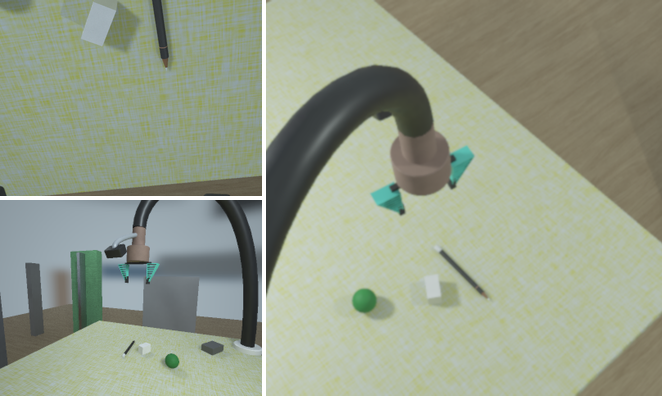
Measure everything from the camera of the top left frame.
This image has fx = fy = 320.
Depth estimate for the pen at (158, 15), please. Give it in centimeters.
34
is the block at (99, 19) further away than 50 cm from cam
No
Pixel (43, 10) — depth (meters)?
0.34
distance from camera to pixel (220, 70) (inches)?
15
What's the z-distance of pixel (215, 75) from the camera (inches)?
15
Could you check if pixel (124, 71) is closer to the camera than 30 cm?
No
